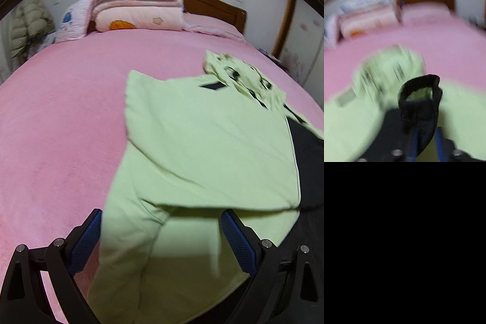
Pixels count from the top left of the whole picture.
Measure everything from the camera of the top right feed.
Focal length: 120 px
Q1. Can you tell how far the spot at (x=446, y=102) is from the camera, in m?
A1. Approx. 0.24 m

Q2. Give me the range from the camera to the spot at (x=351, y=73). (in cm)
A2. Approx. 48 cm

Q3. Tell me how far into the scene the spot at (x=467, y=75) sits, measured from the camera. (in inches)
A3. Approx. 13 in

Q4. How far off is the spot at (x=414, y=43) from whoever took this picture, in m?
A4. Approx. 0.60 m

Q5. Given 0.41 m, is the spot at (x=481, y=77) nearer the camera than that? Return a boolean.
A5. True

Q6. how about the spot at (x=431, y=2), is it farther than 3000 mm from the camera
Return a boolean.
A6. False

